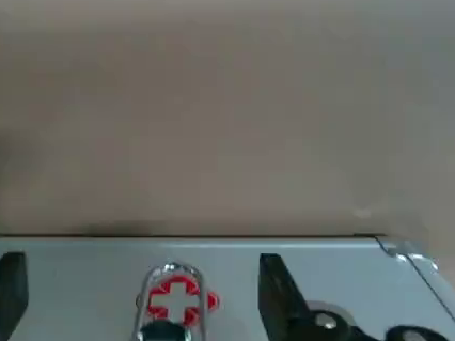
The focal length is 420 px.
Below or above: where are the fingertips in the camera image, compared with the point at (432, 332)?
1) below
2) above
2
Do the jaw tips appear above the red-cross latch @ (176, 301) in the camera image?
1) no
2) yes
2
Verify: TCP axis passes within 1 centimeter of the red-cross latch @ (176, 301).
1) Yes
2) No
2
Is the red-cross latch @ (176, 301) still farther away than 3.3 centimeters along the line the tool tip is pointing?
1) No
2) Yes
1
